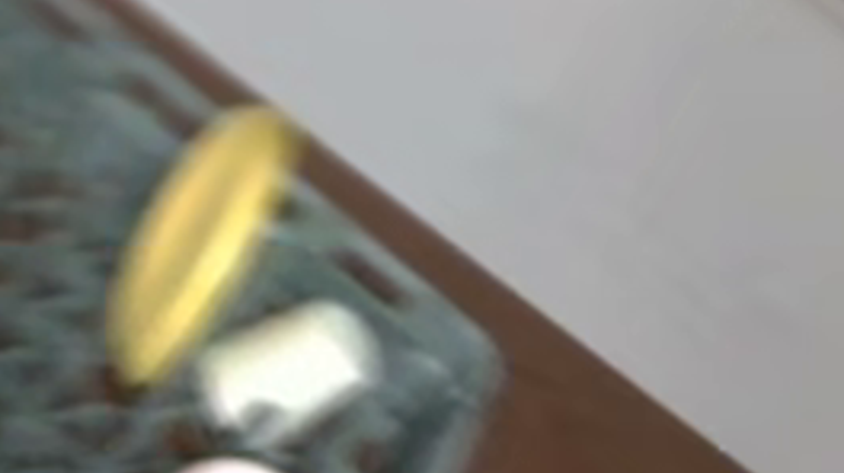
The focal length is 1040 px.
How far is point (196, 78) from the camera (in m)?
0.88
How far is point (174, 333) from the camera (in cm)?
63.2
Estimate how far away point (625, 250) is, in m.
0.87
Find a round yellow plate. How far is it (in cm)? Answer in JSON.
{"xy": [187, 238], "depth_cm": 56.0}
